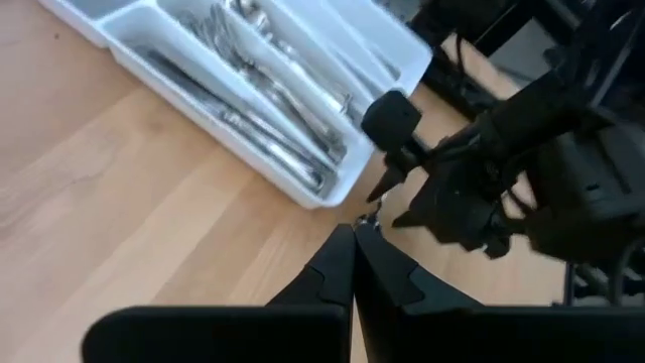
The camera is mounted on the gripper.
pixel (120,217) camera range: 10.5 inches
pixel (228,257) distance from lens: 11.3 inches
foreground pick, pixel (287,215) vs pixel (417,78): Pixel (287,215)
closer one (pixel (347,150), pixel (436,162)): Pixel (436,162)
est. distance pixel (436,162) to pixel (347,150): 4.6 inches
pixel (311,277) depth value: 2.7 inches
